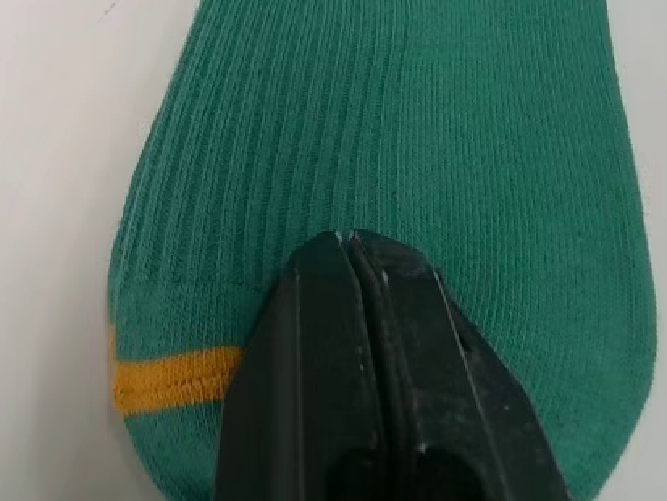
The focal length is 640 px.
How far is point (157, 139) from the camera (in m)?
0.105
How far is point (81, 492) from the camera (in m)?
0.089
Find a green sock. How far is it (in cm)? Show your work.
Position in the image: (396, 70)
Edges: (137, 167), (629, 144)
Apparent size = √((629 - 137)² + (167 - 144)²) = 493 px
Real size ≈ 8.8 cm
Depth = focal length · real size / apparent size = 640 · 8.8 / 493 = 11.4 cm
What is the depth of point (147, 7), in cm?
13.1
